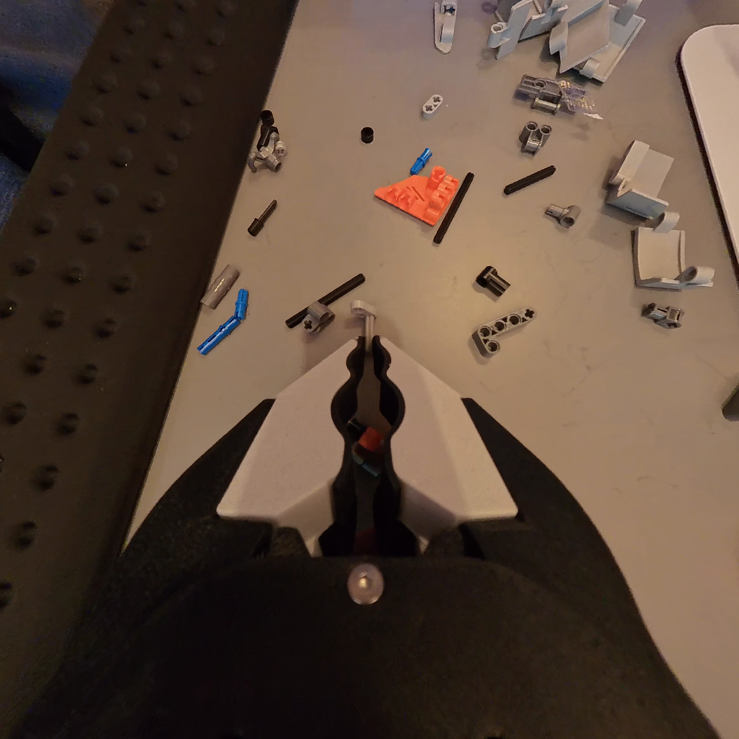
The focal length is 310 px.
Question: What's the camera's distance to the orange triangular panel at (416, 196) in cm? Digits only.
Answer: 17.3

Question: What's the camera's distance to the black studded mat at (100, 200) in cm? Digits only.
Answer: 15.2

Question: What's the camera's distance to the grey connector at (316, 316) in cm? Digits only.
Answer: 14.7

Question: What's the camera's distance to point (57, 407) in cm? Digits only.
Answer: 13.1

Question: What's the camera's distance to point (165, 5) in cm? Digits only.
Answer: 17.8

